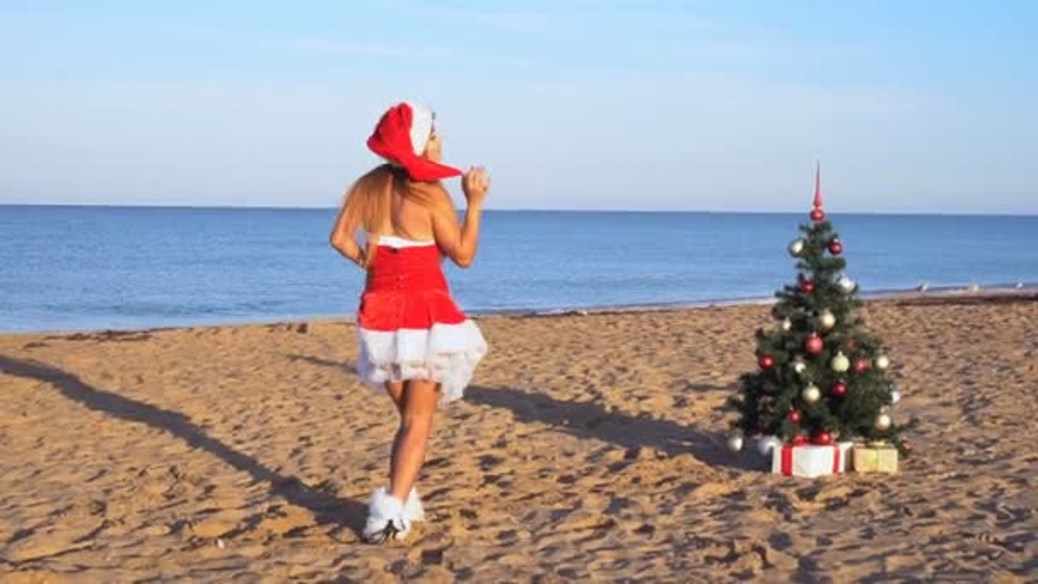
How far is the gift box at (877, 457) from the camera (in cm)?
678.1
